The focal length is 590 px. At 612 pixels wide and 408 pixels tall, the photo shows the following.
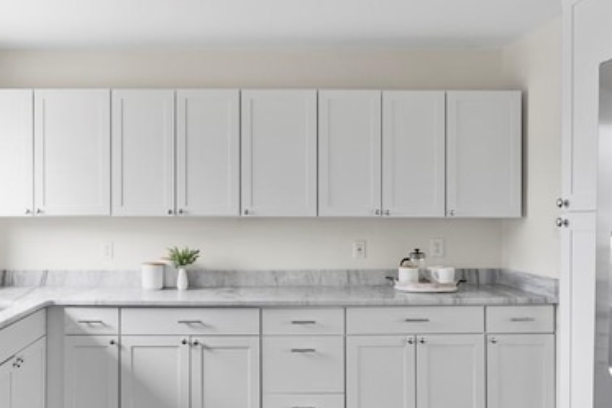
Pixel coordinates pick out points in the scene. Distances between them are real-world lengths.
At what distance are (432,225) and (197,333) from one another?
5.66 feet

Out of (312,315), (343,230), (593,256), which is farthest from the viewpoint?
(343,230)

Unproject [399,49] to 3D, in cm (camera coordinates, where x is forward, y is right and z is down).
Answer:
(397, 59, -99)

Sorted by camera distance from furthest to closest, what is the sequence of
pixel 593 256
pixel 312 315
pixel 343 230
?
1. pixel 343 230
2. pixel 312 315
3. pixel 593 256

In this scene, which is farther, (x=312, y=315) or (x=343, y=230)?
(x=343, y=230)

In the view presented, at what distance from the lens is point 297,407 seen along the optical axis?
128 inches

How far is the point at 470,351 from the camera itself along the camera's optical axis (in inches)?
134

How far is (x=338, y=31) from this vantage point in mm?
3552

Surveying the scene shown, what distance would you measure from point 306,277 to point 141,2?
76.3 inches

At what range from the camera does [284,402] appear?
10.6ft

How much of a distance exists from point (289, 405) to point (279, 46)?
218 cm

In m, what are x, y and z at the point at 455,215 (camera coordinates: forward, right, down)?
(3.73, 0.89, 0.07)

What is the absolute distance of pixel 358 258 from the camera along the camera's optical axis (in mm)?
3937

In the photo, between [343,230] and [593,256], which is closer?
[593,256]

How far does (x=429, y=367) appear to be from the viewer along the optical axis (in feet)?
11.0

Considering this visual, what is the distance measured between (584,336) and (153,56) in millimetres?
2935

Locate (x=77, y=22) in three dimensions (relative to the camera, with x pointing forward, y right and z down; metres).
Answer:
(3.19, -1.26, -1.01)

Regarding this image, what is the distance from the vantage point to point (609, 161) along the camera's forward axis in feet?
5.31

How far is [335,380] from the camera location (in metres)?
3.28

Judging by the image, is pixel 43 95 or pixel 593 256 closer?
pixel 593 256

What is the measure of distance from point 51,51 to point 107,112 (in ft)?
2.24

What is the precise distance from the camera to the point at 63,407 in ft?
10.1

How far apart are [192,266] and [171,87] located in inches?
45.9
